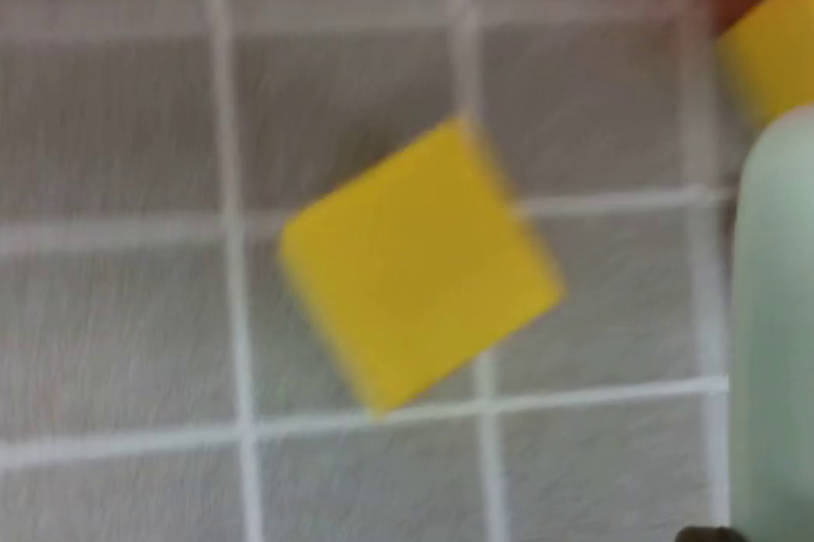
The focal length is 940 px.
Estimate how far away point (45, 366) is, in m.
0.190
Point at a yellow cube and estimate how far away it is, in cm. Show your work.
Location: (413, 265)
Edge pixels: (361, 176), (474, 355)
Apparent size = sqrt((474 - 361)^2 + (355 - 176)^2) = 212 px
True size ≈ 3.9 cm
Depth = focal length * true size / apparent size = 940 * 3.9 / 212 = 17.3 cm
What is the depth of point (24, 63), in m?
0.195
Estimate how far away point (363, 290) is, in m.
0.172
